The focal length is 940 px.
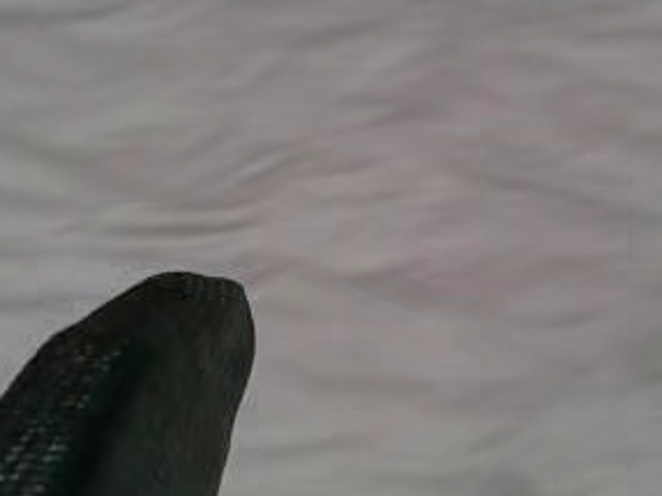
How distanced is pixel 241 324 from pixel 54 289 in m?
0.42

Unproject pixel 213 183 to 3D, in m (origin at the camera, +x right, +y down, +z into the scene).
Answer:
(-0.065, -0.037, 0.550)

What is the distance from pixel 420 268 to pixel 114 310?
1.241 feet

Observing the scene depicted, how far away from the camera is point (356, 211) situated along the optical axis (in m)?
0.51

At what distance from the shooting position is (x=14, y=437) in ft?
0.23

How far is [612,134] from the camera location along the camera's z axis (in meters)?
0.49

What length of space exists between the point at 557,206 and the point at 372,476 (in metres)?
0.17

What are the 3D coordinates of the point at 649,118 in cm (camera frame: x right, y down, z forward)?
(17.3, -7.0, 49.1)

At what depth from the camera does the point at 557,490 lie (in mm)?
285

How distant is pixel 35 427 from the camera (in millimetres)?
72

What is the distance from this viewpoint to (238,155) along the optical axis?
1.847ft

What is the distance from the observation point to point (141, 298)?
9.2 centimetres

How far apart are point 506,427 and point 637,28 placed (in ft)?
1.00

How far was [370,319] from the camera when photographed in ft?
1.46

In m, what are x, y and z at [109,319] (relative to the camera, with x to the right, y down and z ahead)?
(-0.019, 0.006, 0.087)

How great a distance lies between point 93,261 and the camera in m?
0.52

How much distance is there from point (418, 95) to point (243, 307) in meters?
0.47
